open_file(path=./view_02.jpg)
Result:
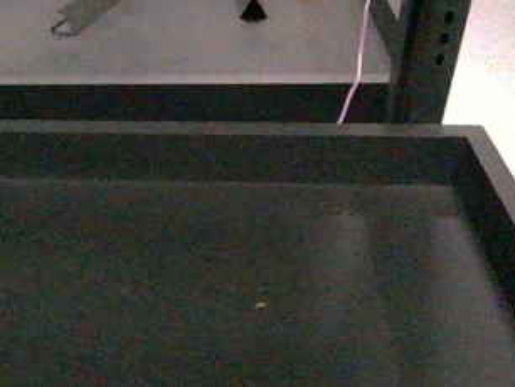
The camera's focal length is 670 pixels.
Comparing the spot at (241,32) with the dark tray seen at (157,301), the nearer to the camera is the dark tray seen at (157,301).
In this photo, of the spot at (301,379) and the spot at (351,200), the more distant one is the spot at (351,200).
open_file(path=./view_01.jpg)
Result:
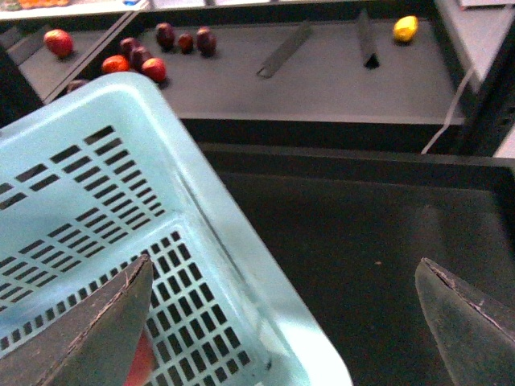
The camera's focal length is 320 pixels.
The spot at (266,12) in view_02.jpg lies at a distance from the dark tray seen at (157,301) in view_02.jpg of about 73 cm.
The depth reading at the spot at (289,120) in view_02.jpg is 89 cm.
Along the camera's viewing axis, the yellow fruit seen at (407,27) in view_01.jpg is 102 cm out.
